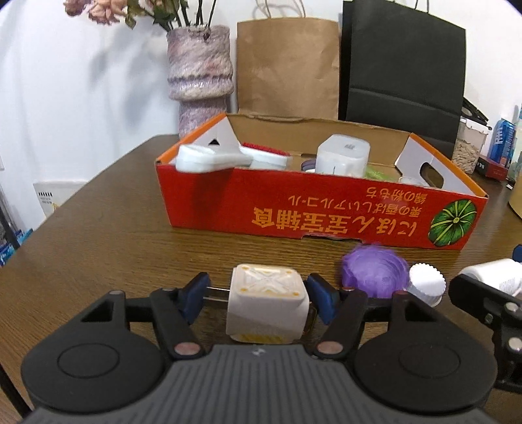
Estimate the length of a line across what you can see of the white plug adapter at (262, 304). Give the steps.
True span ≈ 4.2 cm
Edge pixels: (227, 301), (309, 308)
Span in the image = √((309 - 227)² + (308 - 301)²) = 82 px
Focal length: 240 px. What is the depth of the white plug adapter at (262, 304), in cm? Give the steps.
Distance from the camera = focal length · true span / span in the image = 240 · 4.2 / 82 = 12.3 cm
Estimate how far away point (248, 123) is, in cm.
38.5
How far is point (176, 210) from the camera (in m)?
0.223
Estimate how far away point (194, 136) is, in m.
0.268
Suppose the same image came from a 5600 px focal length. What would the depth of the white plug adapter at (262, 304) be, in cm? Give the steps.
Distance from the camera = focal length · true span / span in the image = 5600 · 4.2 / 82 = 286.8 cm
